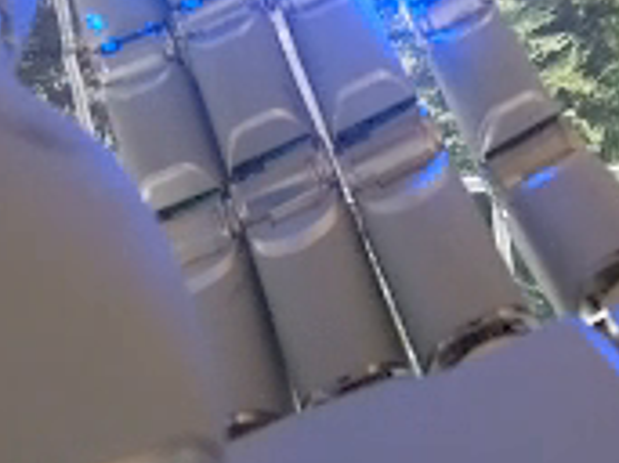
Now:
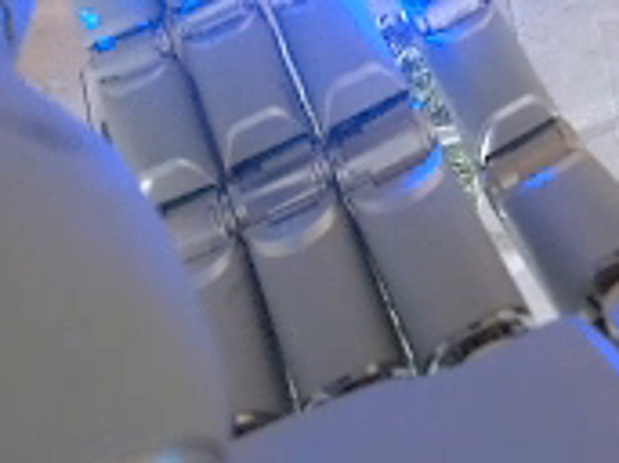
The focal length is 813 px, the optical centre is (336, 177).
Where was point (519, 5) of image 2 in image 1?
out of view
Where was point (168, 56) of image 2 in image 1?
moved
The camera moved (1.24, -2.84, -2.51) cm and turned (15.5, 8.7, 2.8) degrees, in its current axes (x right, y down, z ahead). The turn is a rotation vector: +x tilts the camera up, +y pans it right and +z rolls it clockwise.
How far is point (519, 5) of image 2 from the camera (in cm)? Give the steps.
Same point in image 1: out of view, so can't triangulate
Estimated depth ≈ 56.6 cm
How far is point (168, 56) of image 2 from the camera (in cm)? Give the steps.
Same point in image 1: it moved, so can't triangulate
Estimated depth ≈ 13.8 cm
